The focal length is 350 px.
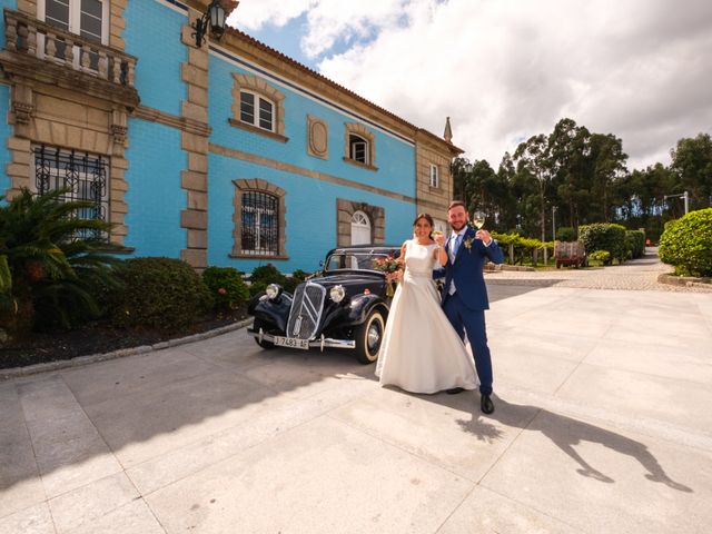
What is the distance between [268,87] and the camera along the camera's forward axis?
10.5 metres

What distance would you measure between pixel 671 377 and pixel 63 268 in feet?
24.1

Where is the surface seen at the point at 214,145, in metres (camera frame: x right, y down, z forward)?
(-3.81, -3.27, 9.27)

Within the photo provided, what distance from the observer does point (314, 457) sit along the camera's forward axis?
90.7 inches

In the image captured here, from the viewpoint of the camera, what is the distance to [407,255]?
3.61m

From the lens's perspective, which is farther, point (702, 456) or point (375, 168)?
point (375, 168)

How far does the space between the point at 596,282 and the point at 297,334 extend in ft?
43.2

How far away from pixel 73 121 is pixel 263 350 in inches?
243

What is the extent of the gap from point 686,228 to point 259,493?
15253mm

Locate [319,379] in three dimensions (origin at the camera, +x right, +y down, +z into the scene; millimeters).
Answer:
(-399, 1245, 3807)

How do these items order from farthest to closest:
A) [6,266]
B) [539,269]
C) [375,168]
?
[539,269] → [375,168] → [6,266]

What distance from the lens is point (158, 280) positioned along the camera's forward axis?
5508 millimetres

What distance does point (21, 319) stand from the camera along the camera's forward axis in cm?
462

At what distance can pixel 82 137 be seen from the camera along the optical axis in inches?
273

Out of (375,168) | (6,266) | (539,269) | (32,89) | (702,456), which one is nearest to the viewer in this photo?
(702,456)

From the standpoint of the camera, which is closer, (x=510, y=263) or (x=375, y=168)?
(x=375, y=168)

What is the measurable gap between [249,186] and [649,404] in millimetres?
9602

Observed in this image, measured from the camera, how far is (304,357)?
4.67 metres

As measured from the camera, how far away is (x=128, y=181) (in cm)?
753

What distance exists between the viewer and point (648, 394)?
10.8 ft

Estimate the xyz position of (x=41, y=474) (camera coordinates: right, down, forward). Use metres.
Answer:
(-1.97, 1.30, 2.17)

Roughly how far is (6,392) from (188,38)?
855 centimetres
